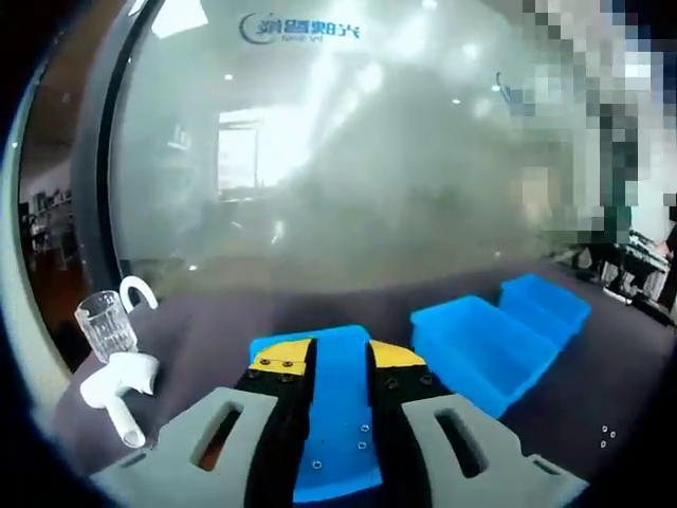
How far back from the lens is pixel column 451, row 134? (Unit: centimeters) The depth of pixel column 451, row 134 is 40.5 centimeters.
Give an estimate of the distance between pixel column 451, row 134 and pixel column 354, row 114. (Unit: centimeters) The segment joining pixel column 451, row 134 and pixel column 354, row 114 has a length of 21.6 centimeters.
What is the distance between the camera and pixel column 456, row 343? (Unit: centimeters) Looking through the camera, pixel column 456, row 343 is about 26.8 centimeters away.
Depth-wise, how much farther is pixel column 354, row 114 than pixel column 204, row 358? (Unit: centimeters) The additional distance from the camera to pixel column 354, row 114, beyond pixel column 204, row 358, is 13.6 centimeters.
